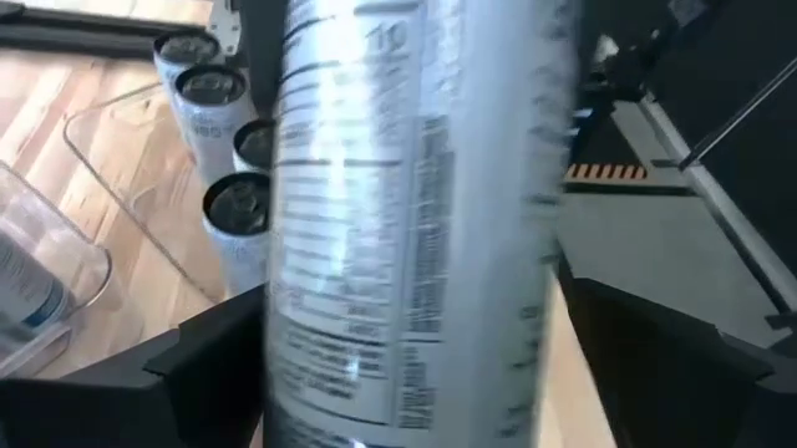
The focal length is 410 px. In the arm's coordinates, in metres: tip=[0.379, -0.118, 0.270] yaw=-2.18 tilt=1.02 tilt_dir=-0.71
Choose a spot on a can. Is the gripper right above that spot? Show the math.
Can: at (399, 224)
Where the gripper would land: (438, 297)
Offset right in the picture ≈ -0.017 m
Offset up in the picture ≈ -0.016 m (as if seen from straight overhead; perspective puts the point's pixel above the landing spot)
Picture right, in the arm's axes = (cos(yaw), sin(yaw)) = (cos(-2.18), sin(-2.18)) = (-0.572, -0.820)
Picture up, in the arm's axes = (-sin(yaw), cos(yaw)) = (0.820, -0.572)
Move = offset right × picture right + offset up × picture up = -0.017 × (-0.572, -0.820) + (-0.016) × (0.820, -0.572) = (-0.003, 0.023) m
Target = tip + move = (0.379, -0.118) + (-0.003, 0.023) = (0.376, -0.095) m
Length of the move = √((-0.003)² + 0.023²) = 0.023 m
Lined up (within 0.02 m)? 0.023 ≥ 0.02, so no
